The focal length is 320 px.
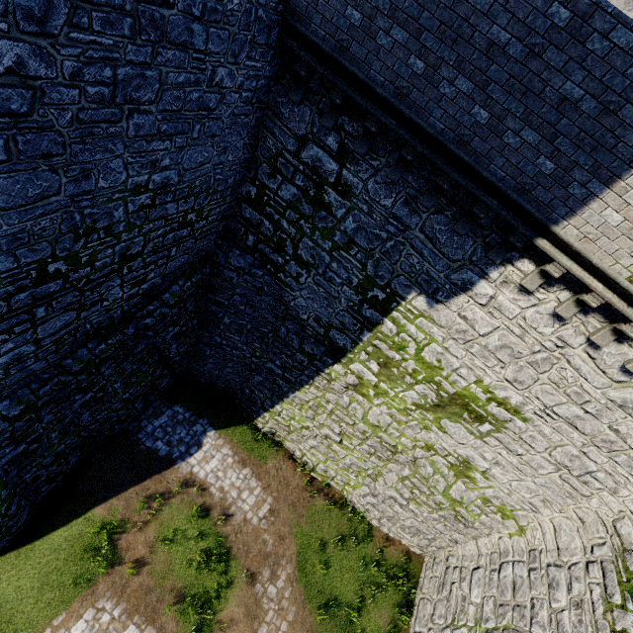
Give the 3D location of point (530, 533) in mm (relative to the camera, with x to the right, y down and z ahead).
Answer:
(7595, 7701, 11227)

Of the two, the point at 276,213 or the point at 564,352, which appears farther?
the point at 276,213

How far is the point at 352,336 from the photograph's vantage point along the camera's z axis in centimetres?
1080

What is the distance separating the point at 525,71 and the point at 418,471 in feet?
40.3

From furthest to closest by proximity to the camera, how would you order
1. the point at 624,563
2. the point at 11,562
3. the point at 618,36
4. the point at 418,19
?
the point at 11,562, the point at 624,563, the point at 418,19, the point at 618,36

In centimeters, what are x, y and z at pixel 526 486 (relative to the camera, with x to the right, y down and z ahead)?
(707, 571, 1065)

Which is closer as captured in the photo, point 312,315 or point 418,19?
point 418,19

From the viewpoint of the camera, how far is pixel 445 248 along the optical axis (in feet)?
25.8

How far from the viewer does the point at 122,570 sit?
10312 mm

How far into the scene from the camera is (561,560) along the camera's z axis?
32.9 ft

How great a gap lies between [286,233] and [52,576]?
41.4 ft

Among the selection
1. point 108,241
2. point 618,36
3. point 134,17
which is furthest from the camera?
point 108,241

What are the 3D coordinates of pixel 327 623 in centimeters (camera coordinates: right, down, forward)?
(42, 1132, 1166)

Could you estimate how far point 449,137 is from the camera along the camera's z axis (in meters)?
6.24

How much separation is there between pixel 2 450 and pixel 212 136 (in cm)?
922

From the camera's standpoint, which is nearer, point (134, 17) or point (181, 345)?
point (134, 17)

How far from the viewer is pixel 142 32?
4559 millimetres

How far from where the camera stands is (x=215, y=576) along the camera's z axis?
439 inches

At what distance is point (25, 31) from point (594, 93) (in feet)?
25.8

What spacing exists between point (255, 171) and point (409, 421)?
9936 mm

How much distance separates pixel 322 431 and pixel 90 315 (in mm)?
9400

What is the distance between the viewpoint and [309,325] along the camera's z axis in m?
11.5

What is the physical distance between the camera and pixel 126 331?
934 centimetres
